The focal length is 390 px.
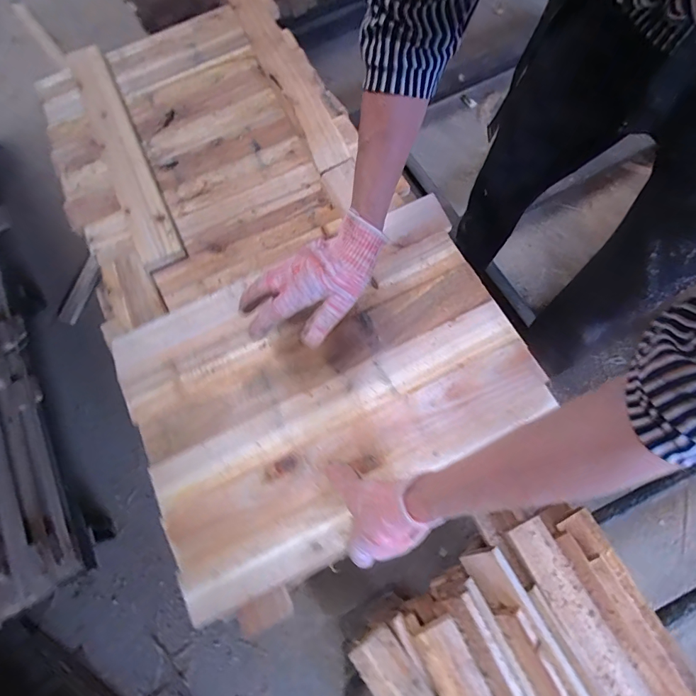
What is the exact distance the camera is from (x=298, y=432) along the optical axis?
48.8cm

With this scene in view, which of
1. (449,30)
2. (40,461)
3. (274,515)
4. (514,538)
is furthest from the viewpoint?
(40,461)

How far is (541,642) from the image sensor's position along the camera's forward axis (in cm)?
55.1

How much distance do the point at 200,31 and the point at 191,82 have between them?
129 millimetres

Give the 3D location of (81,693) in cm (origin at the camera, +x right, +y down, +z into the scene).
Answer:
(-55.3, 71.6, 81.8)

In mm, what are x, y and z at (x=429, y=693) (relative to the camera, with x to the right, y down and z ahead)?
(110, 466, 533)

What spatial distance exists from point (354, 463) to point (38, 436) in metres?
0.823

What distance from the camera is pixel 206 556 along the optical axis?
17.68 inches

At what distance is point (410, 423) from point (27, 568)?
2.307 feet

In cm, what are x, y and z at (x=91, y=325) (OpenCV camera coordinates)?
(-74.8, -6.5, 114.8)

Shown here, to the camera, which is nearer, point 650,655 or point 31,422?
point 650,655

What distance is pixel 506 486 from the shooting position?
307 mm

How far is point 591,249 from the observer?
1.102 metres

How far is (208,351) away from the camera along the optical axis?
52.2 cm

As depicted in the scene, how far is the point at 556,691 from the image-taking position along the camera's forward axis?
0.541 m

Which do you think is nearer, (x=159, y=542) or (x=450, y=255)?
(x=450, y=255)

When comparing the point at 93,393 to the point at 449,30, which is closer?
the point at 449,30

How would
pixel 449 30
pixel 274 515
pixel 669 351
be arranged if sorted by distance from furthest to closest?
1. pixel 274 515
2. pixel 449 30
3. pixel 669 351

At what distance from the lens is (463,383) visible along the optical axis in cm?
48.8

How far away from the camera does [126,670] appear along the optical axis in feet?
2.819

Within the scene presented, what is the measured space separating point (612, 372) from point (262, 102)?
35.54 inches

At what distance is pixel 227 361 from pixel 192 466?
0.136 meters

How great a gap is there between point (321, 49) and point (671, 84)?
127.5cm
